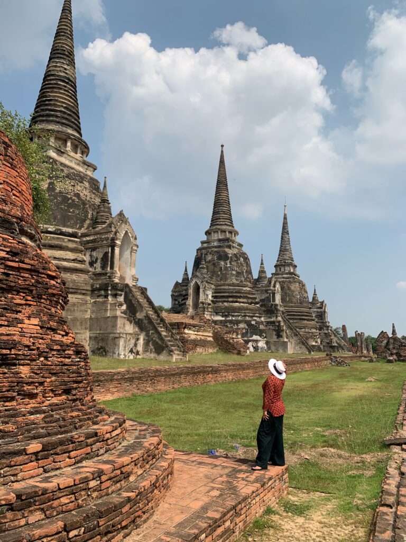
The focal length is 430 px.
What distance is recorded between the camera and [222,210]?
108ft

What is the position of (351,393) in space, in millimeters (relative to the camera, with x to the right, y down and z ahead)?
(4502, 3716, 13086)

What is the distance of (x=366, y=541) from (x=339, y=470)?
6.21ft

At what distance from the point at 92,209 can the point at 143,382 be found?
8.92 m

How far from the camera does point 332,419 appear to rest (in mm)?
8797

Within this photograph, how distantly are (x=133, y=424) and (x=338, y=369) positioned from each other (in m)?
19.6

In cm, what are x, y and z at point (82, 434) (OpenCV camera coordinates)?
(-112, 152, 399)

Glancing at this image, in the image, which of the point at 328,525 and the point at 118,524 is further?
the point at 328,525

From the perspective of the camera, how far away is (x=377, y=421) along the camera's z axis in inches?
337

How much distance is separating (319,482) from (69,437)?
3.25 metres

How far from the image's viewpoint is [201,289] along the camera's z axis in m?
27.8

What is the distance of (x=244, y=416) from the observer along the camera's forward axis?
29.8 ft

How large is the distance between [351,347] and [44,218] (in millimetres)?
38701

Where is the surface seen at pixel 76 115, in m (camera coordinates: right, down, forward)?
(-5.55, -6.83, 18.97)

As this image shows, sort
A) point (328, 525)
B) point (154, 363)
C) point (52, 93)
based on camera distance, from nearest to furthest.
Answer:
1. point (328, 525)
2. point (154, 363)
3. point (52, 93)

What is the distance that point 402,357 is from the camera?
31.8m

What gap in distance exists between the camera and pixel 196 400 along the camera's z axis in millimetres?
11070

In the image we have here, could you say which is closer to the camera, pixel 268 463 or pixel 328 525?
pixel 328 525

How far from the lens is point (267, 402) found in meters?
5.32

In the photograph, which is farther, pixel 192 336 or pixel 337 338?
pixel 337 338

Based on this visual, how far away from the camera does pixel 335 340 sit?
41250 millimetres

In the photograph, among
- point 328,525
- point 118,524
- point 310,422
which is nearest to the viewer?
point 118,524

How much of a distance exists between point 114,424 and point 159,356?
11155 mm
